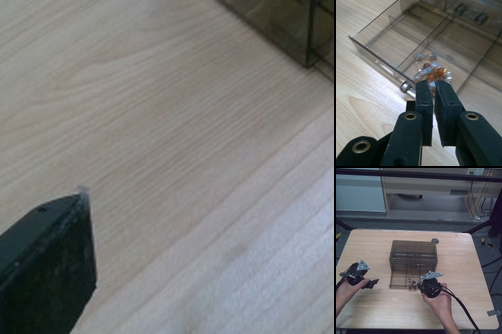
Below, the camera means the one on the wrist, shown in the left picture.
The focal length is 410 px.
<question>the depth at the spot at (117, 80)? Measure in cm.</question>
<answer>21.0 centimeters</answer>
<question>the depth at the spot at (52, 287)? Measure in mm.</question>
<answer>81 millimeters</answer>
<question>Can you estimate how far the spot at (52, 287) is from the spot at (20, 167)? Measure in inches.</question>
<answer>5.1 inches</answer>
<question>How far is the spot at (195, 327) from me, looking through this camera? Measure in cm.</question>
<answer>14.7 centimeters</answer>
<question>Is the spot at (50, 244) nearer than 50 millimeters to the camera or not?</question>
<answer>no</answer>
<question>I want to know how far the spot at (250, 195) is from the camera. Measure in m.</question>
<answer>0.165 meters</answer>
